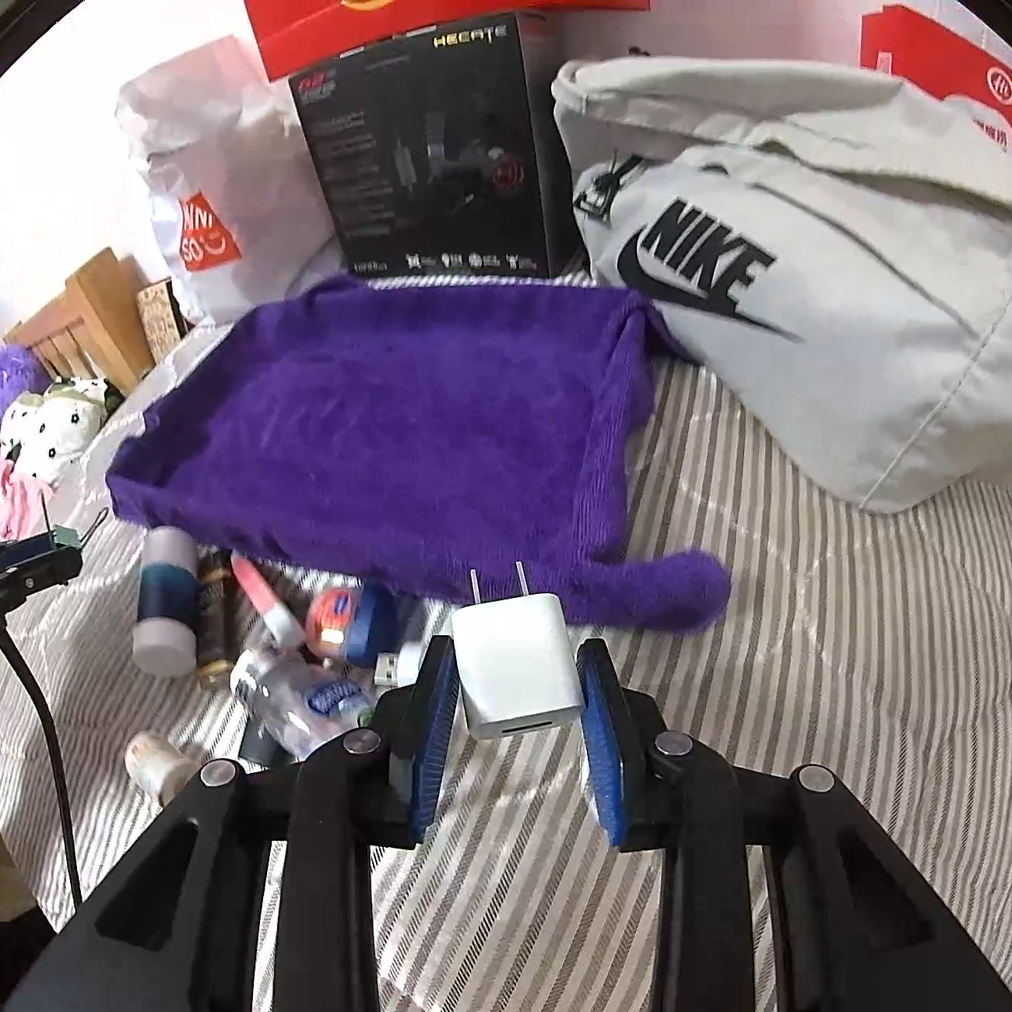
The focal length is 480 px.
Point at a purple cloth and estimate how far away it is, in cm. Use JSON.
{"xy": [392, 421], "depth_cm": 27.1}
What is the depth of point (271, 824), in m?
0.06
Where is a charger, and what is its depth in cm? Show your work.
Location: (517, 670)
Endpoints: (457, 659), (567, 639)
Size in pixels = √((567 - 457)² + (659 - 639)²) = 112 px
Real size ≈ 2.5 cm
Distance = focal length · real size / size in pixels = 480 · 2.5 / 112 = 10.7 cm
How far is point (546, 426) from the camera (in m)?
0.25
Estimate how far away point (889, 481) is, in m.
0.17
